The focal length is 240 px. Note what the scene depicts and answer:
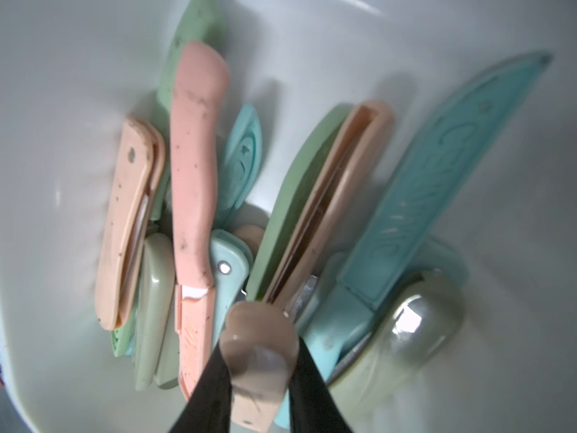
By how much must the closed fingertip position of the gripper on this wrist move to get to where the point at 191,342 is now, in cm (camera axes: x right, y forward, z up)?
(-3.9, 2.2, -1.0)

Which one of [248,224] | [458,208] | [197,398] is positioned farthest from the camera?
[248,224]

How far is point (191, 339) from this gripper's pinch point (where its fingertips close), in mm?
45

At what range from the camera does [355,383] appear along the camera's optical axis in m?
0.111

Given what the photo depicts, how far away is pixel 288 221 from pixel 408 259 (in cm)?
4.5

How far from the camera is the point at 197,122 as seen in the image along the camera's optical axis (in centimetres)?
7.7

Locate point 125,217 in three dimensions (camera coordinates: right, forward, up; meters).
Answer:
(-0.069, 0.095, 0.000)

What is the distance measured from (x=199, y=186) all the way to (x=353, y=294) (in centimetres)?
7.2

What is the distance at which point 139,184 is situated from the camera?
0.089 m

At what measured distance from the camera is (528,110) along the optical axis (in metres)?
0.081

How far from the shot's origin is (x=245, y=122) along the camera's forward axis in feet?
0.277

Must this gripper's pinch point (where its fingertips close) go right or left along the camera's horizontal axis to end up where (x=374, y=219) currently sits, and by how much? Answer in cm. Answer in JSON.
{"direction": "right", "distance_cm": 4.0}

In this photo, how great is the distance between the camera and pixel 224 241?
0.100 m

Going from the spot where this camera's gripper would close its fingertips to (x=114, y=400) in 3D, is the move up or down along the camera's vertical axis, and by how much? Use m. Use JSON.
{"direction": "down", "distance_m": 0.049}

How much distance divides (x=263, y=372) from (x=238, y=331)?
0.049 feet

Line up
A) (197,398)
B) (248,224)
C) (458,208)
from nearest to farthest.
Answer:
1. (197,398)
2. (458,208)
3. (248,224)

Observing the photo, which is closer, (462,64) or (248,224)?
(462,64)

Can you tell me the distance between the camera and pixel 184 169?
0.277 feet

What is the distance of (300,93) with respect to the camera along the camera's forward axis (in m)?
0.089

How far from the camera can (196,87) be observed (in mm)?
74

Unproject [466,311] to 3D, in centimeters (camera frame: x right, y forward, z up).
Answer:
(6.1, 9.2, -3.1)

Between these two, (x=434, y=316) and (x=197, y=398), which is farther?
(x=434, y=316)

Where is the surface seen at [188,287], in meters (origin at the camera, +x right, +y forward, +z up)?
(-0.046, 0.106, -0.030)

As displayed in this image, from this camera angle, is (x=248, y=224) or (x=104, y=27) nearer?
(x=104, y=27)

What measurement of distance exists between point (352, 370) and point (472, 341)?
0.151ft

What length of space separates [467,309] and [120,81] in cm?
14.5

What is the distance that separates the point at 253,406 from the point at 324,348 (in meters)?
0.039
